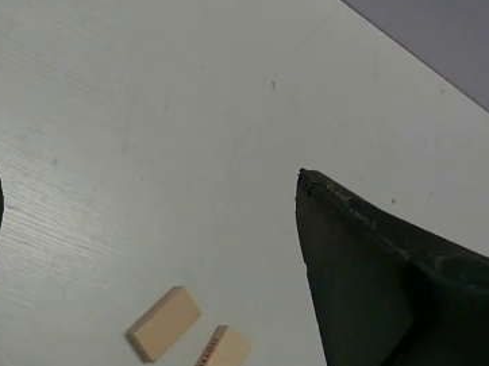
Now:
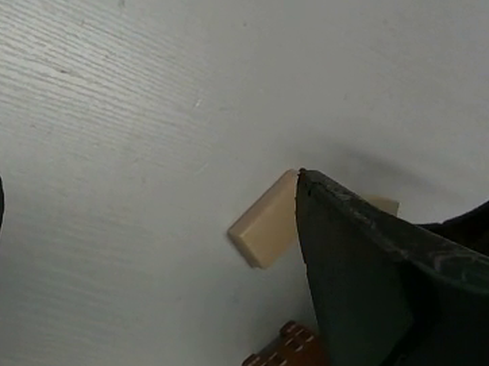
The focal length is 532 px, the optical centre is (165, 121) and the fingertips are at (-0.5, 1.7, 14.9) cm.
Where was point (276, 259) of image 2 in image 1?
[163, 354]
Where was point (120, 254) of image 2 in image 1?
[42, 346]
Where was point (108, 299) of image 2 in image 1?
out of view
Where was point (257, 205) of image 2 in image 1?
[152, 310]
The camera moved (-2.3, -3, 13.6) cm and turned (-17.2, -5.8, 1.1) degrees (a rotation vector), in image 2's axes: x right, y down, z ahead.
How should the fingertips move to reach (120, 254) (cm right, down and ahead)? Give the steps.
Same point in image 1: (42, 346)
Lens distortion: small
Without the rotation = (42, 346) rotated by (17.2, 5.8, -1.1) degrees = (107, 174)
Disparity in y = 174 - 254 = -80 px
Pixels from centre = 174 - 121 = 53 px
Depth = (focal length * move down - pixels from centre * move ahead) / disparity = (532 * (-3) - 53 * 13.6) / (-80) = (-1596 - 720.8) / (-80) = -2316.8 / (-80) = 29.0 cm
Right of the camera = (x - centre x) * depth / focal length = (120 - 165) * 29.0 / 532 = -2.5 cm
Down from the camera = (y - centre y) * depth / focal length = (254 - 121) * 29.0 / 532 = 7.2 cm
Offset = (right, down, depth) - fingertips = (-2.5, 7.2, 29.0) - (-0.5, 1.7, 14.9) = (-2.0, 5.5, 14.1) cm
Is that point where the fingertips would close? no
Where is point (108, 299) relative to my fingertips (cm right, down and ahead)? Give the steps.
Same point in image 1: out of view, so can't triangulate
Estimated depth ~ 29.6 cm
Right of the camera = (x - centre x) * depth / focal length = (108 - 165) * 29.6 / 532 = -3.2 cm
Down from the camera = (y - centre y) * depth / focal length = (299 - 121) * 29.6 / 532 = 9.9 cm
Offset = (right, down, depth) - fingertips = (-3.2, 9.9, 29.6) - (-0.5, 1.7, 14.9) = (-2.7, 8.2, 14.7) cm
Is that point where the fingertips would close? no
